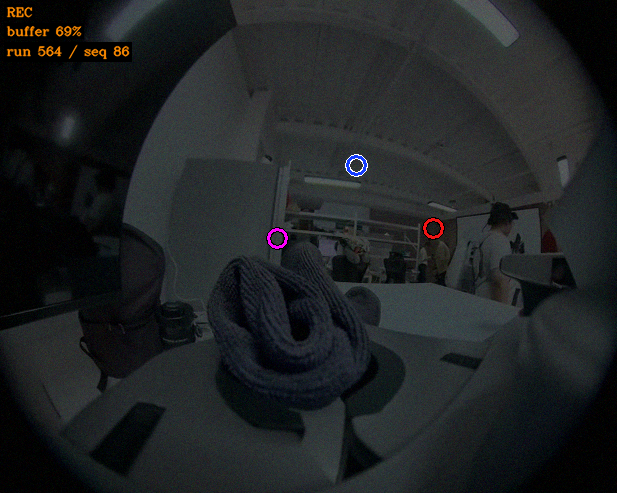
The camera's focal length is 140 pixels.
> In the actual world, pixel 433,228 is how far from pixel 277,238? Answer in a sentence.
From pixel 433,228 to pixel 277,238 it is 241.6 in.
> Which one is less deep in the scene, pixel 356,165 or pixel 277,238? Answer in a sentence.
In this photo, of pixel 356,165 and pixel 277,238, the one closer to the camera is pixel 277,238.
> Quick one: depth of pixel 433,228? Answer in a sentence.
Along the camera's viewing axis, pixel 433,228 is 172.8 in out.
